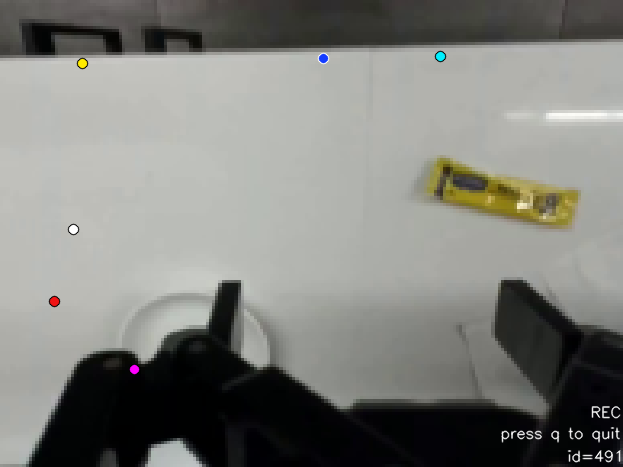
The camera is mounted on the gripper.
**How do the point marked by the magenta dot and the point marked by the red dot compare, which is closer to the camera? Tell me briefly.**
The point marked by the magenta dot is closer to the camera.

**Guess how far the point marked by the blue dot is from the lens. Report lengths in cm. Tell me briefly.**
I'd say 31.6 centimetres.

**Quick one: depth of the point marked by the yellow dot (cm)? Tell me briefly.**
The point marked by the yellow dot sits about 31.1 centimetres away.

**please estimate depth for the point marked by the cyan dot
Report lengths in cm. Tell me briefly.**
The camera is 31.9 centimetres from the point marked by the cyan dot.

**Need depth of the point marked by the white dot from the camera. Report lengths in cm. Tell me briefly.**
Approximately 35.3 centimetres.

